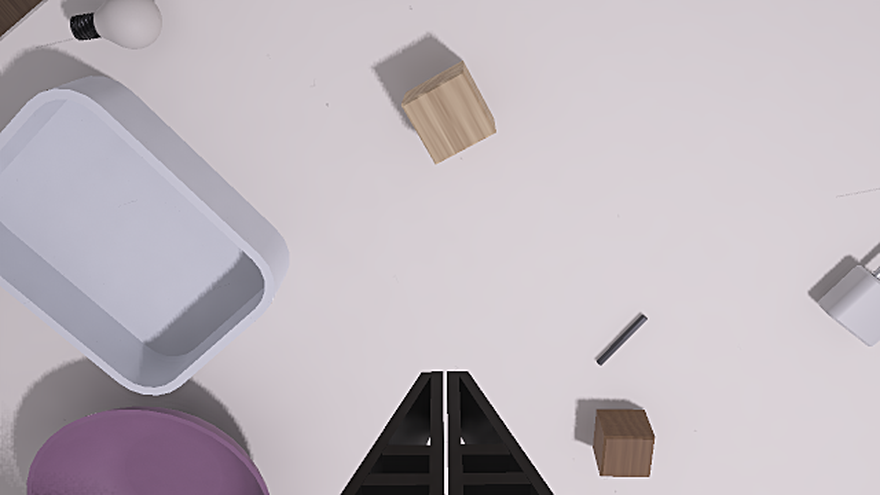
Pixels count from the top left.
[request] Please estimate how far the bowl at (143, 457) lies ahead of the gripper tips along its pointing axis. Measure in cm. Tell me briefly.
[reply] Estimated 22.7cm.
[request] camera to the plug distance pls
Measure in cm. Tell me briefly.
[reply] 39.1cm.
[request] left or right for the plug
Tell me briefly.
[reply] Right, judging by the image.
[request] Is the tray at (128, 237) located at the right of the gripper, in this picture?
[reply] Nope.
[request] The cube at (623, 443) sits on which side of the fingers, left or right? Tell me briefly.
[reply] The cube at (623, 443)? right.
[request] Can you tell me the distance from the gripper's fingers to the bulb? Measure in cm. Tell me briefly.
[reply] It's 28.7cm.
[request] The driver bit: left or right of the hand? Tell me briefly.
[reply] Right.
